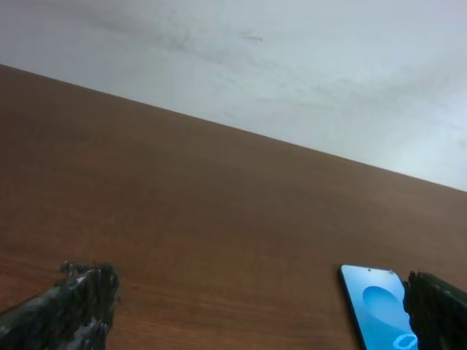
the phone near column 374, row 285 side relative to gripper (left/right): right
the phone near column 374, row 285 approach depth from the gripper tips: 18.6 cm
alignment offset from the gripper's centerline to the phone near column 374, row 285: right by 11.8 cm, then down by 18.8 cm
